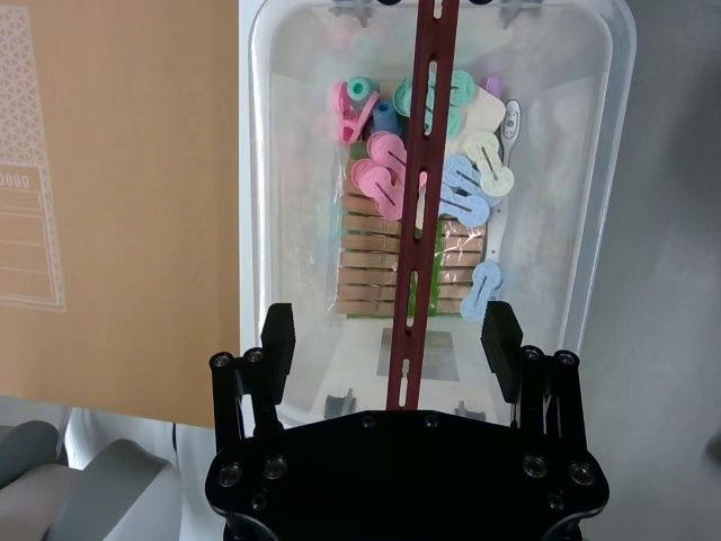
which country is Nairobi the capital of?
Kenya

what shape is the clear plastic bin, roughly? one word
Rectangular

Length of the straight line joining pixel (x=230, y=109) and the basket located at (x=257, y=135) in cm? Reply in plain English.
They're about 19.6 cm apart.

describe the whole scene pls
A black two-fingered gripper is over a clear plastic bin holding pink, blue, green and cream plastic pieces and a packet of wooden clothespins. A dark red slotted strip runs lengthwise over the bin. There's a brown cardboard surface with white printing on the left and a plain grey surface on the right.

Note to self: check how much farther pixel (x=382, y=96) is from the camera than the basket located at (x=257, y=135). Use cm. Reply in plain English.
10.2 cm more distance.

